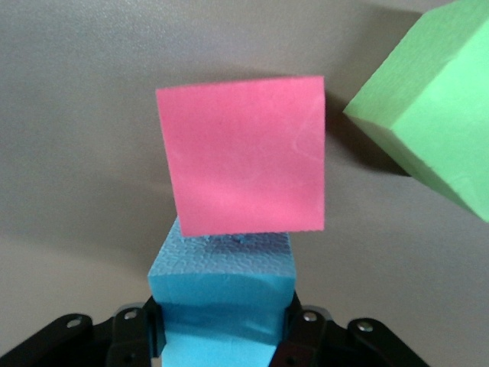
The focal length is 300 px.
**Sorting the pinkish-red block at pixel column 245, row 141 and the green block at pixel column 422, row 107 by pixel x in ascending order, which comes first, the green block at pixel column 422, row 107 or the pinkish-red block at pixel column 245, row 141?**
the pinkish-red block

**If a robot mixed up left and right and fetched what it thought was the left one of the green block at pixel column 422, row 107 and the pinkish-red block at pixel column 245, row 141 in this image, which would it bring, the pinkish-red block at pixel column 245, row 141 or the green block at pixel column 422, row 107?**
the green block

